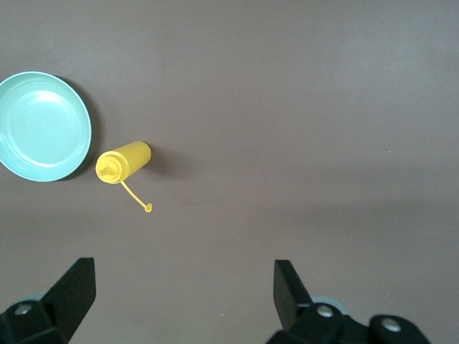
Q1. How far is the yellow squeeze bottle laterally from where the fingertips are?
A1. left by 4.4 inches

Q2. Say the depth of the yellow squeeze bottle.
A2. approx. 16.7 inches

